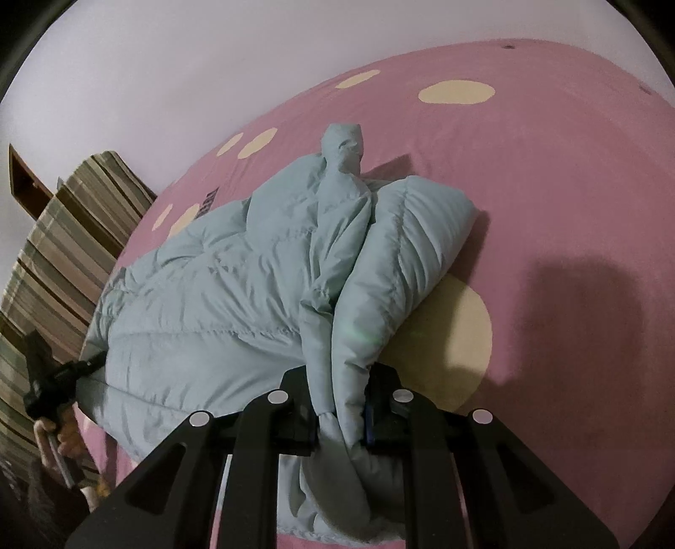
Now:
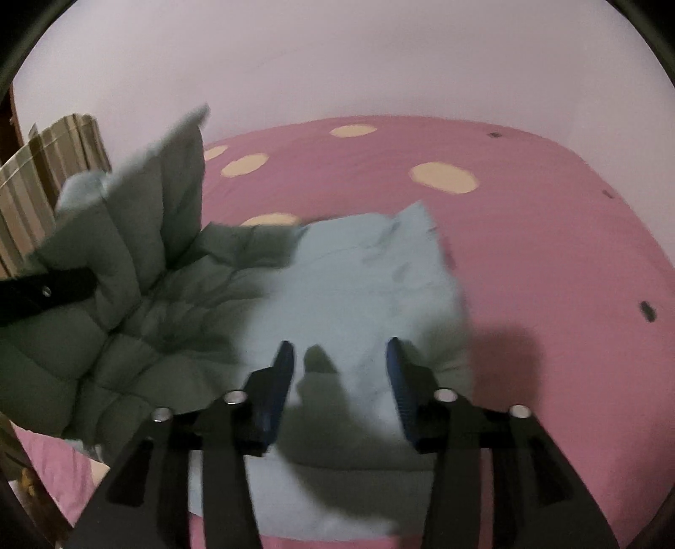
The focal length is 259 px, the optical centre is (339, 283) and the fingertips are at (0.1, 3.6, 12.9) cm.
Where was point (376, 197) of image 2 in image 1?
[379, 131]
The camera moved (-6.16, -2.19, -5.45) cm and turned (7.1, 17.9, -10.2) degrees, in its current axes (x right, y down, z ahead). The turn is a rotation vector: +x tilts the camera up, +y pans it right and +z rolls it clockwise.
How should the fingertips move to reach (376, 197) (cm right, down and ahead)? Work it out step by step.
Same point in image 1: (379, 131)
Lens distortion: too large to triangulate
Depth by eye ~ 34.0 cm
Right of the camera ~ 5.0 cm
Down from the camera ~ -11.8 cm
Offset = (right, down, depth) - fingertips = (5.0, -11.8, 34.0) - (0.1, 3.6, 12.9) = (4.9, -15.4, 21.1) cm
Between the fingers? no
